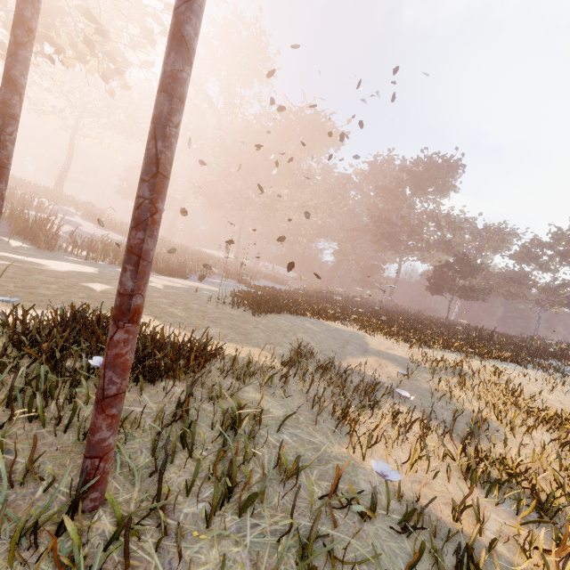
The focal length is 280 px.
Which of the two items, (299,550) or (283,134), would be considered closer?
(299,550)

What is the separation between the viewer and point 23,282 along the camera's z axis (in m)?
7.32

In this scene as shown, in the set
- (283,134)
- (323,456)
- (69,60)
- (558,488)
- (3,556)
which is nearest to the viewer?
(3,556)

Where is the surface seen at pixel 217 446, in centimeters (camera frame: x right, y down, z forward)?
(-61, 147, 259)

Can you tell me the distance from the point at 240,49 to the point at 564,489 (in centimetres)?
6027

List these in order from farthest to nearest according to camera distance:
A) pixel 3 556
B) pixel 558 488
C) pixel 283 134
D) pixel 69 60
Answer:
pixel 283 134
pixel 69 60
pixel 558 488
pixel 3 556

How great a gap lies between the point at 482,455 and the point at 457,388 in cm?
398

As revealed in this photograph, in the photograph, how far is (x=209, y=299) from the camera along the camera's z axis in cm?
1109

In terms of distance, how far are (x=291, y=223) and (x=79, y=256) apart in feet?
205

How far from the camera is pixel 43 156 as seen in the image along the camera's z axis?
66.8 meters

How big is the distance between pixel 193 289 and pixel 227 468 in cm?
1140

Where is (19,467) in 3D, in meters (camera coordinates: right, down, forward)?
(-1.72, 1.18, 1.84)

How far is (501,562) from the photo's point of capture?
233 cm

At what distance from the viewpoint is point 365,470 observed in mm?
3045

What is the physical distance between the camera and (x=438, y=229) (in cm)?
4531

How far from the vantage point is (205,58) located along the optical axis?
4750 cm

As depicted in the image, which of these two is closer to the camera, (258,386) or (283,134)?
(258,386)

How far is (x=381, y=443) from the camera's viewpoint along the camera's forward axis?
13.0 feet

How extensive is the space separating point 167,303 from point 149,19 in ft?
150

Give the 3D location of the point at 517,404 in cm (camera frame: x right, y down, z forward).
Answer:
(545, 282, 670)

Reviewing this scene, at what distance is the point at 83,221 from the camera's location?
91.2 feet

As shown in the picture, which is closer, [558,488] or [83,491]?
[83,491]

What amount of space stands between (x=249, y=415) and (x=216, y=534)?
1290 millimetres
